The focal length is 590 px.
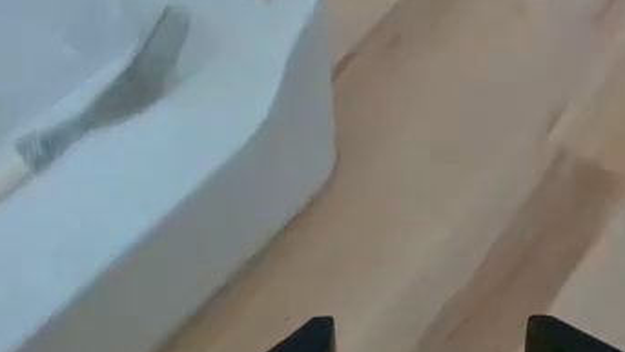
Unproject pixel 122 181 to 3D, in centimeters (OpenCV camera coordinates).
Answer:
(-7.4, 0.3, 24.4)

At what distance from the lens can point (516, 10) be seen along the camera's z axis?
0.262m

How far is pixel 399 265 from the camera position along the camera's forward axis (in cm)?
20.3

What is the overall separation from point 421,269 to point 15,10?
184 mm

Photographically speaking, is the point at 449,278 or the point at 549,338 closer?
the point at 549,338

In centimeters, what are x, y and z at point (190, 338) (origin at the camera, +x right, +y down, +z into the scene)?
(-4.1, 5.6, 20.3)

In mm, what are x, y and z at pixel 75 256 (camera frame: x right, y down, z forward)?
(-87, 30, 228)

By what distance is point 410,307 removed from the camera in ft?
0.635

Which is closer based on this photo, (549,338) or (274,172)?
(549,338)

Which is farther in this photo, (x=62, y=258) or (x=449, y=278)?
(x=62, y=258)

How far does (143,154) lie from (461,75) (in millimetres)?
134

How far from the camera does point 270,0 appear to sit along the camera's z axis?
0.209 m

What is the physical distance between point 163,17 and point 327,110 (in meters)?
0.103

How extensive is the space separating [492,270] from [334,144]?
2.85 inches

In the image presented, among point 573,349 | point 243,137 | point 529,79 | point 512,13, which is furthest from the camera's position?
point 512,13

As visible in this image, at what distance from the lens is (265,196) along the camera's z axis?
0.196 metres

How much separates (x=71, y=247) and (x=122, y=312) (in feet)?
0.219

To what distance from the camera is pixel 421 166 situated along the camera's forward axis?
225 millimetres

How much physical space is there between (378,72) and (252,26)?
57mm

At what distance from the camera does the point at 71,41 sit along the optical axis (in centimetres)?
26.8

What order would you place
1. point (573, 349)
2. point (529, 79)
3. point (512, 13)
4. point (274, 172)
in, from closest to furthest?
point (573, 349) → point (274, 172) → point (529, 79) → point (512, 13)

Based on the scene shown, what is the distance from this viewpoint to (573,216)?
0.657 ft

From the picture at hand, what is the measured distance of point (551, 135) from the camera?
22.1 cm
